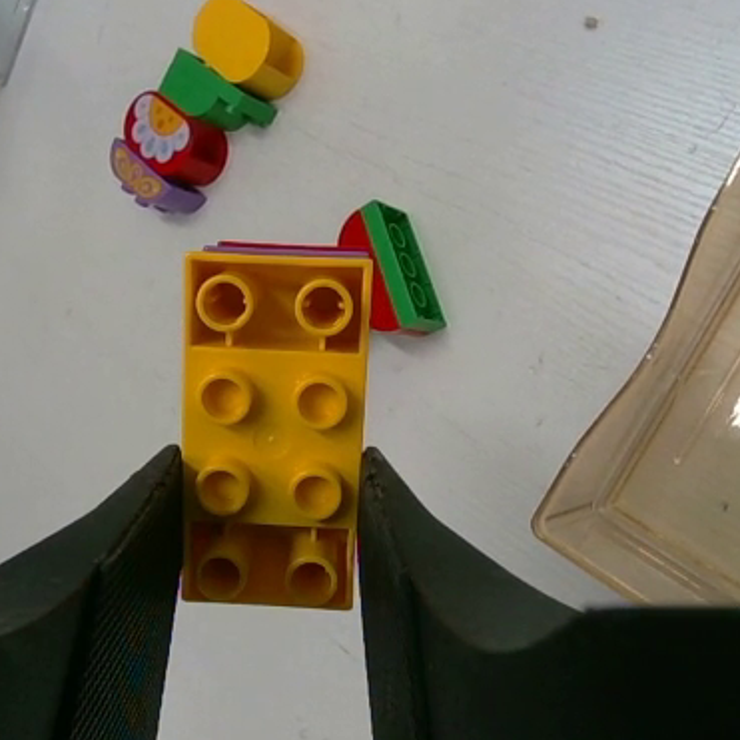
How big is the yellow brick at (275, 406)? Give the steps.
Real size ~ 6.2 cm
Edge pixels: (271, 604), (279, 257)
Size in the image = sqrt((279 - 271)**2 + (604 - 257)**2) = 347 px
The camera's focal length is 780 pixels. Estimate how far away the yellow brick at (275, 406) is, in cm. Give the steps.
Distance from the camera = focal length * real size / size in the image = 780 * 6.2 / 347 = 13.9 cm
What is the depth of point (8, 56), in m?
0.610
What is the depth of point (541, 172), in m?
0.360
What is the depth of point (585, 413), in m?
0.344
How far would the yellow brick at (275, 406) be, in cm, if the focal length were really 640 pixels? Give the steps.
Distance from the camera = focal length * real size / size in the image = 640 * 6.2 / 347 = 11.4 cm
